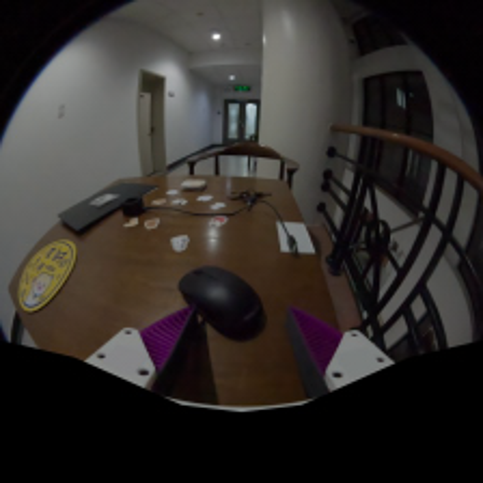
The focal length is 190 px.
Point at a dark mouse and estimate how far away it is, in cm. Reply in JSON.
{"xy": [223, 298], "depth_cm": 16.9}
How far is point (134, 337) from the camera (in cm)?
8.9
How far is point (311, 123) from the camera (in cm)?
112.2
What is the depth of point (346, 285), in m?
1.042
